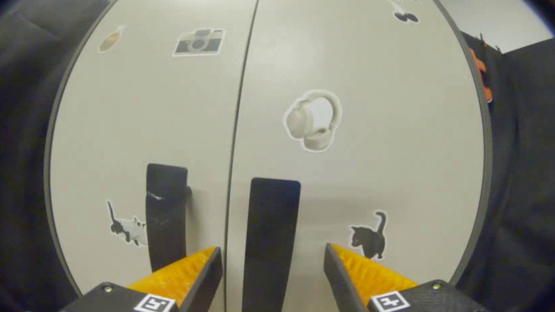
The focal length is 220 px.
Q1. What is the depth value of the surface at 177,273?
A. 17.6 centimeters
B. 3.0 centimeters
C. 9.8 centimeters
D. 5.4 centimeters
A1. C

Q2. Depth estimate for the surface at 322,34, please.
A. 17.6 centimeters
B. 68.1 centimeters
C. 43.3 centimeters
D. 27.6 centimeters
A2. A

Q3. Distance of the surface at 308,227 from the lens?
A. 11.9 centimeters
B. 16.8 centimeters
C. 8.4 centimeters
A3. B

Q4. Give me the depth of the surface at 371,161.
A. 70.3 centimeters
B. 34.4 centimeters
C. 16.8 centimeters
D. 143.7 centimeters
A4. C

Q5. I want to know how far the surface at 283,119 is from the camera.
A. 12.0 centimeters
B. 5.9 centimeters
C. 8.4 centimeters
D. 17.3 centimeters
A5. D

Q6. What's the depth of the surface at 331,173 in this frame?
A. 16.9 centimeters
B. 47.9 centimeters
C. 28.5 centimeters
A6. A

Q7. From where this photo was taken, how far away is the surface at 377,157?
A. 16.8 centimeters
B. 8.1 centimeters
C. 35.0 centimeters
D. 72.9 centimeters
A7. A

